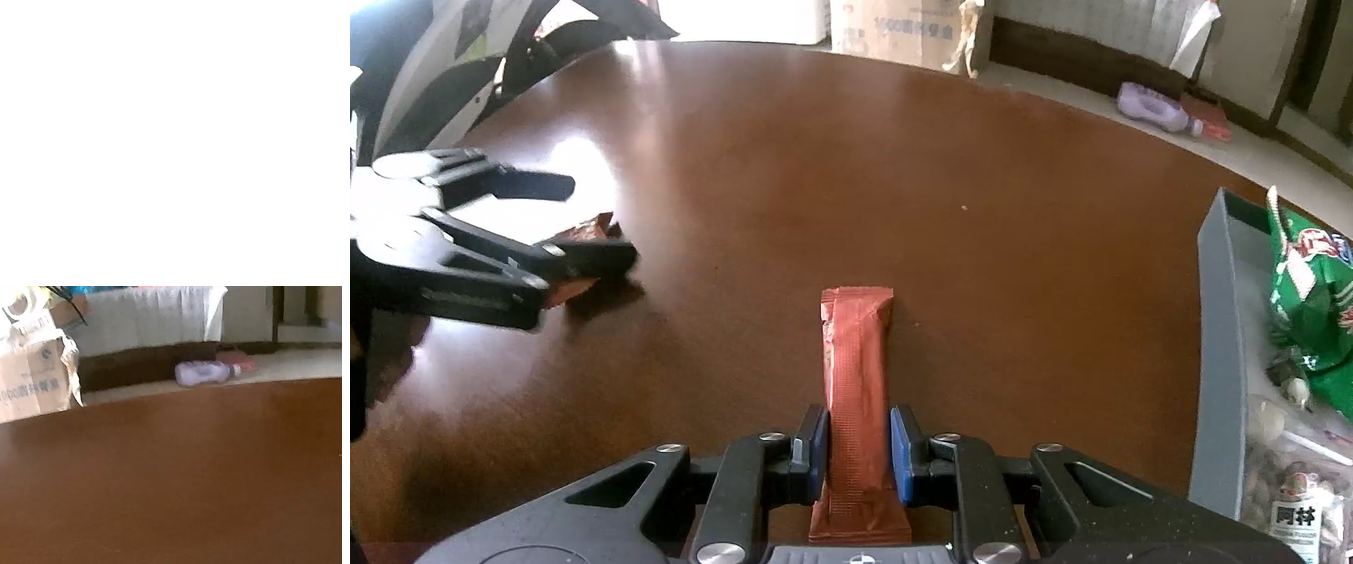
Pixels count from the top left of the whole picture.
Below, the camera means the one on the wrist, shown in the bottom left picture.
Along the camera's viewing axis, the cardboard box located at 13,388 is 1.343m out.
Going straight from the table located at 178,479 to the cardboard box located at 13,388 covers 1.267m.
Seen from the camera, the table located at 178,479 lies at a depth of 0.271m.
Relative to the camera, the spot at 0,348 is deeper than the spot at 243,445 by 0.989m.
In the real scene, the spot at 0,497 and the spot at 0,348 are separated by 1.230m, point to point.
